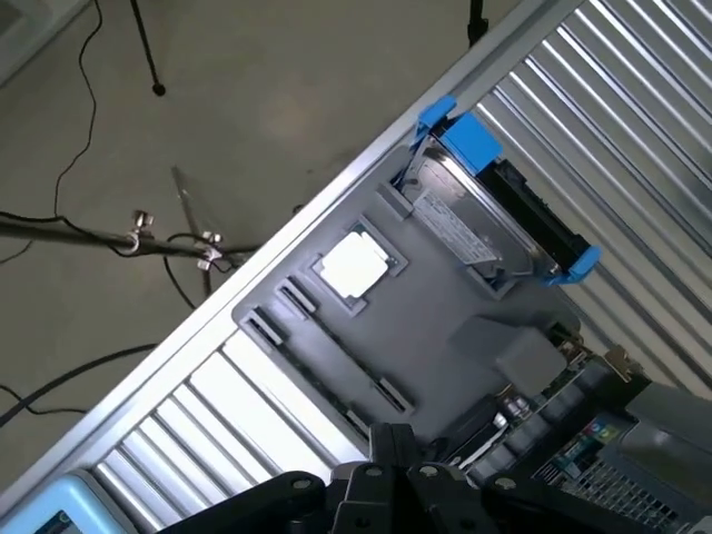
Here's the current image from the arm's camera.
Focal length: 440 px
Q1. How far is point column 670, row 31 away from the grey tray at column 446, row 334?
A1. 326 millimeters.

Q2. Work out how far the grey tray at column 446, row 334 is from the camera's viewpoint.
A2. 362 millimeters.

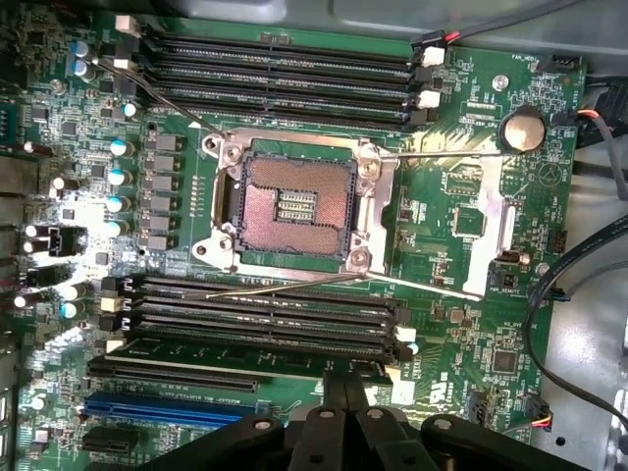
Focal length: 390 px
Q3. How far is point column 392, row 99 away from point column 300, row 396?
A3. 165 millimeters.

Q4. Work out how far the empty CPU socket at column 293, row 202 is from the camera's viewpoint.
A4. 202 millimeters.

